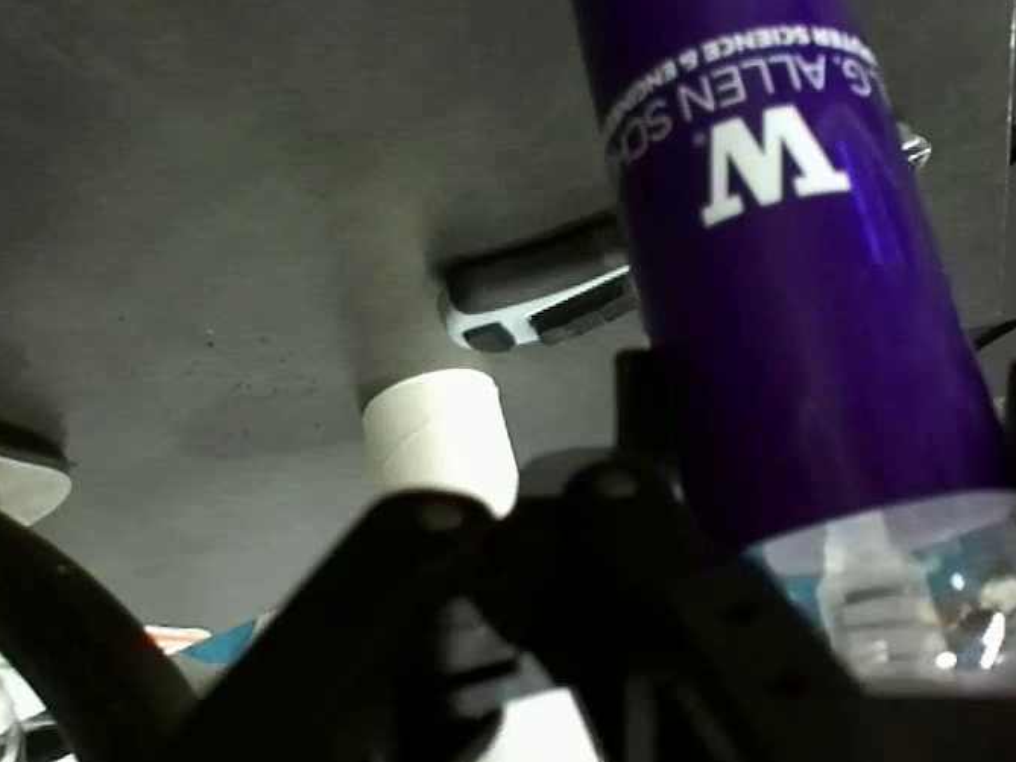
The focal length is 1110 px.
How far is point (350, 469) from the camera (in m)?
0.47
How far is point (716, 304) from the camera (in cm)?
15.0
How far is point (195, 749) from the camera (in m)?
0.08
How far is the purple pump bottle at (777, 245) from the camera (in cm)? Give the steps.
Real span ≈ 4.4 cm
Endpoints: (638, 293), (921, 197)
Span in the image = √((921 − 638)² + (293 − 197)²) = 299 px
Distance = focal length × real span ÷ span in the image = 1110 × 4.4 ÷ 299 = 16.3 cm
